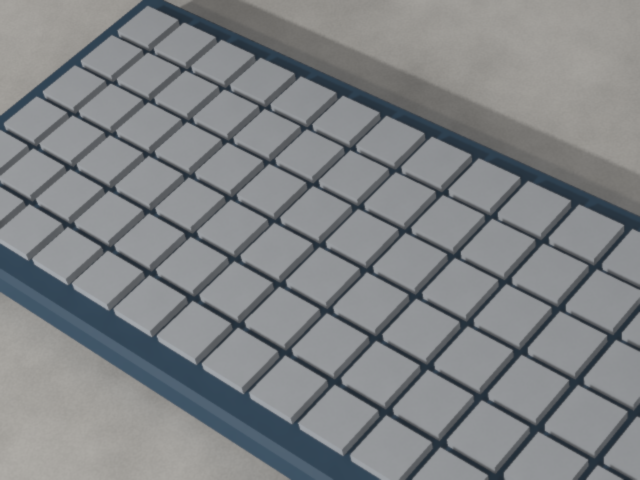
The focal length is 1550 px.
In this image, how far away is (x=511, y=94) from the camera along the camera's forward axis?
21.08 inches

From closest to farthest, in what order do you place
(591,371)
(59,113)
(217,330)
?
(591,371) → (217,330) → (59,113)

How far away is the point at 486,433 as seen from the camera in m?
0.422

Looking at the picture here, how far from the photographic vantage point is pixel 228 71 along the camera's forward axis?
54.1cm

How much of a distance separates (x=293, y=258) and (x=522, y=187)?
0.075 metres

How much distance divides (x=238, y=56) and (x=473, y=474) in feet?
0.642

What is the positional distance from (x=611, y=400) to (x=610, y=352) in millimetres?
15

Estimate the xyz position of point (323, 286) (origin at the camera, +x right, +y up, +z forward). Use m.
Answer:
(0.001, -0.014, 0.467)

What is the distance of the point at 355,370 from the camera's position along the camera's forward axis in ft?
1.455

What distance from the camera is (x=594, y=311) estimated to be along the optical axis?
0.445m

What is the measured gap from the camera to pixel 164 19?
0.566m

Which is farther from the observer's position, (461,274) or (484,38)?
(484,38)

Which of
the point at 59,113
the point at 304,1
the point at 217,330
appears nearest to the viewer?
the point at 217,330

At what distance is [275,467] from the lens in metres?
0.442

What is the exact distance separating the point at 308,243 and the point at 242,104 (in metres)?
0.071

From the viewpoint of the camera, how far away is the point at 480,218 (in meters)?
0.476

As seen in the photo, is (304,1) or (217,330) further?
(304,1)

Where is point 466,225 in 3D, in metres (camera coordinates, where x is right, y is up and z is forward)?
(0.045, 0.004, 0.475)

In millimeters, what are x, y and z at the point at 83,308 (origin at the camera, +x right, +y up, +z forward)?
(-73, -21, 480)

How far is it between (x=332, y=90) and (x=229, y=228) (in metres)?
0.071

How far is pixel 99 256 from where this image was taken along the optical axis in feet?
1.620

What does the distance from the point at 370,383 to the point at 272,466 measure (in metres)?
0.037

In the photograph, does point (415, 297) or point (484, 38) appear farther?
point (484, 38)
